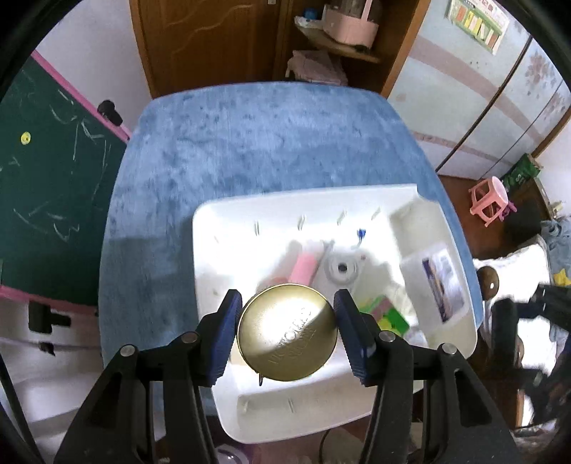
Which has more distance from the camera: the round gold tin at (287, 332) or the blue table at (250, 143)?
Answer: The blue table.
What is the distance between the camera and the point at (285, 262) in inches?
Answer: Approximately 11.1 inches.
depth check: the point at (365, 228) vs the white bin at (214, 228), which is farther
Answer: The point at (365, 228).
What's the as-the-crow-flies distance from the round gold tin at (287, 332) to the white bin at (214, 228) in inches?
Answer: Approximately 7.1 inches.
